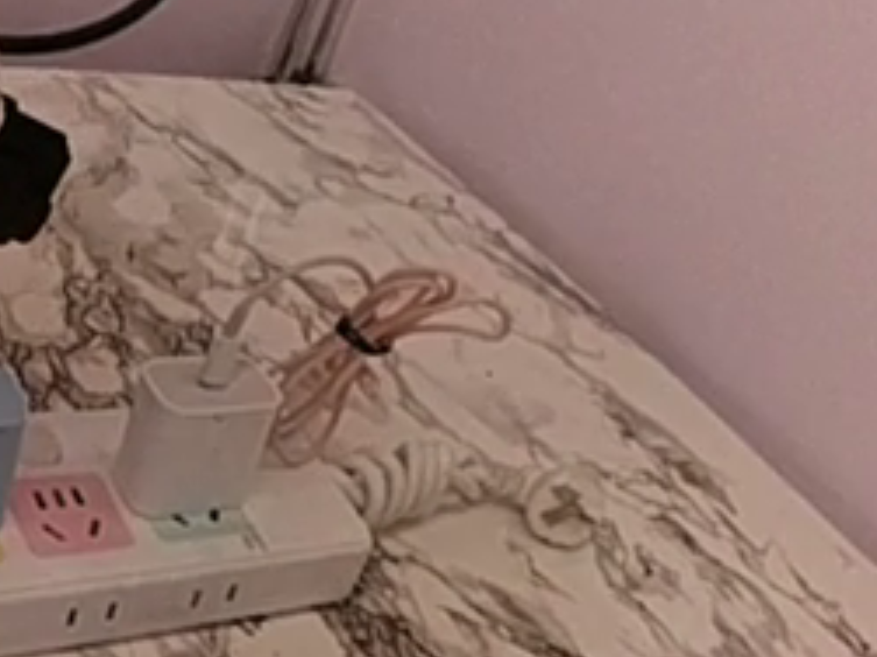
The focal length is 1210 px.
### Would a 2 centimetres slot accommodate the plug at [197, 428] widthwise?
no

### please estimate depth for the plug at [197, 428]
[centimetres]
about 35.6 centimetres

